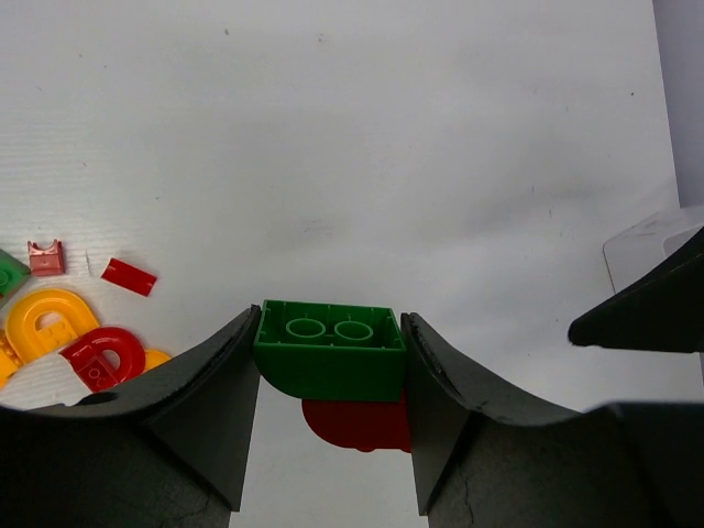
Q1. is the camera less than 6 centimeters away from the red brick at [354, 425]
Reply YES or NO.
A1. NO.

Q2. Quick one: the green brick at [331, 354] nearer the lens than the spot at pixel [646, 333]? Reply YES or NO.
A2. YES.

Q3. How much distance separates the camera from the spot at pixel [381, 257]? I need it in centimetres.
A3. Approx. 39.3 centimeters.

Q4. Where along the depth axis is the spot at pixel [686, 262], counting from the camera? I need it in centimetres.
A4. Approx. 19.2 centimeters.

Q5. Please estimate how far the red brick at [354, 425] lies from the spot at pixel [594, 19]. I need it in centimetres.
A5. Approx. 62.0 centimeters.

